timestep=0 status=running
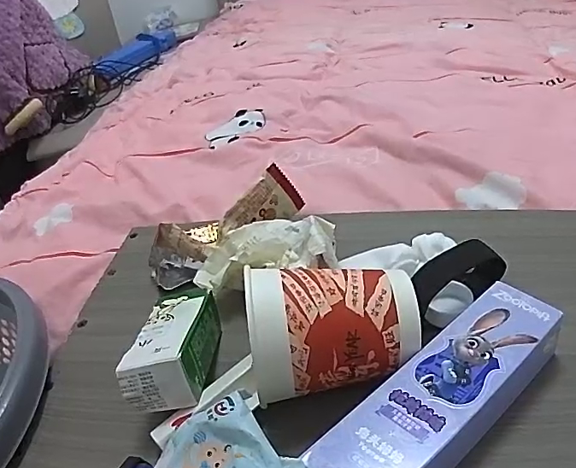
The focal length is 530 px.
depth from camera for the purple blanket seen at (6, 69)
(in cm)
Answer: 121.1 centimeters
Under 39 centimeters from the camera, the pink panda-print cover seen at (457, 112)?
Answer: no
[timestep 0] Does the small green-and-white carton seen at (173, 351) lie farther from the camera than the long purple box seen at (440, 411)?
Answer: yes
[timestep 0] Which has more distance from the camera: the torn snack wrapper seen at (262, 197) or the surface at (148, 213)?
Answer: the surface at (148, 213)
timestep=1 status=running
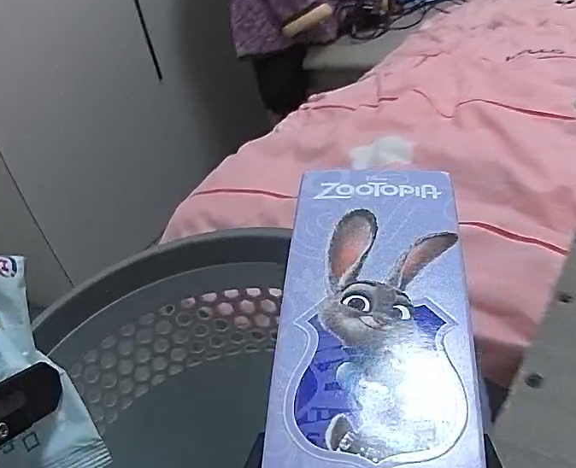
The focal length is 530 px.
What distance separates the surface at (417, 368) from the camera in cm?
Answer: 10.2 centimeters
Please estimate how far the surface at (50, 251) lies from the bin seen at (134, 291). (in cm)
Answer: 103.0 centimeters
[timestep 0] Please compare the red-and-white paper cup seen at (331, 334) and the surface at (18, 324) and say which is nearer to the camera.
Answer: the red-and-white paper cup seen at (331, 334)
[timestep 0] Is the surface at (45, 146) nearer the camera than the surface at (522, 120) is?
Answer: no
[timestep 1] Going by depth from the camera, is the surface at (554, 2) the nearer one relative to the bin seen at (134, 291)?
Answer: no
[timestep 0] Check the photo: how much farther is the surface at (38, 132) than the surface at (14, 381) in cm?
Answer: 106.5 centimeters
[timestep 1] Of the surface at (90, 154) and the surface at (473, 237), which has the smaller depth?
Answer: the surface at (473, 237)
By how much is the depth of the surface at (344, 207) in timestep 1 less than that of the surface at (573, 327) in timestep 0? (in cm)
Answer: 13.3 centimeters
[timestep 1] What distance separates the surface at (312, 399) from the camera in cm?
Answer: 10.0 centimeters
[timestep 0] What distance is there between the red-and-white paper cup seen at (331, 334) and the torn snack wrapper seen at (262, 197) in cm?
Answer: 17.1 centimeters
